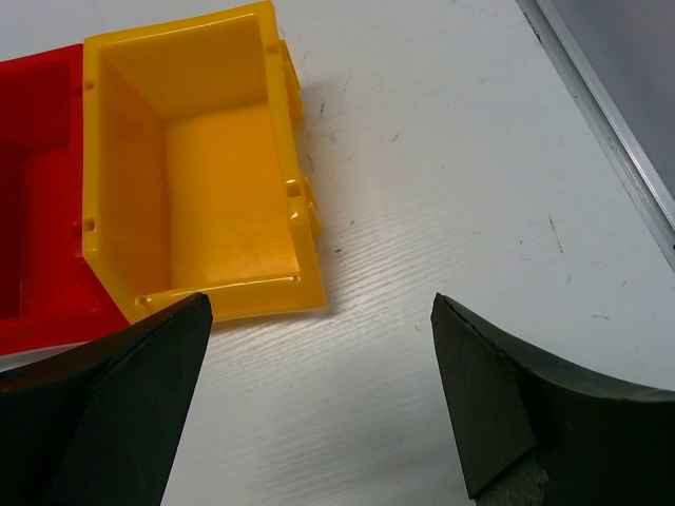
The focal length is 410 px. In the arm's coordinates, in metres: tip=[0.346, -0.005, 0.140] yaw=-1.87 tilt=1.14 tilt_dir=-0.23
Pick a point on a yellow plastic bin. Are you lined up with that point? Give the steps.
Yellow plastic bin: pixel (197, 200)
Going straight down, the gripper lands at: (355, 332)
Gap right in the picture ≈ -0.116 m
Gap up in the picture ≈ 0.094 m
Picture right, in the arm's axes = (cos(yaw), sin(yaw)) = (cos(-1.87), sin(-1.87)) = (-0.295, -0.956)
Picture up, in the arm's axes = (-sin(yaw), cos(yaw)) = (0.956, -0.295)
Move = gap right × picture right + gap up × picture up = -0.116 × (-0.295, -0.956) + 0.094 × (0.956, -0.295) = (0.124, 0.083) m
Target = tip + move = (0.346, -0.005) + (0.124, 0.083) = (0.470, 0.078) m
Length of the move = √(0.124² + 0.083²) = 0.149 m
Lined up (within 0.02 m)? 0.149 ≥ 0.02, so no
